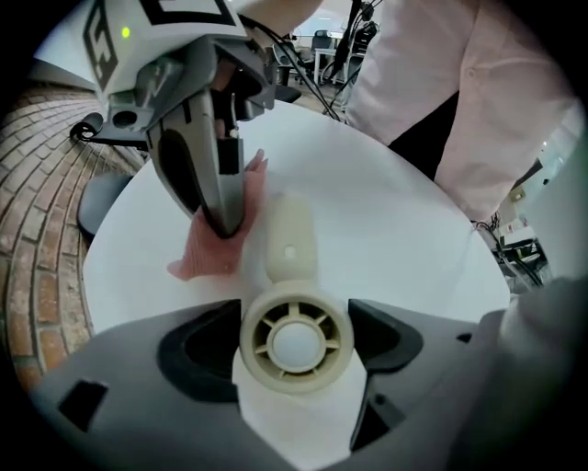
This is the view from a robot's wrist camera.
I'd like to know the distance between pixel (x=289, y=344) and the cream plastic handheld fan @ (x=292, y=303). [inches] Just the number. If it isn't there, say "can't see it". -> 0.9
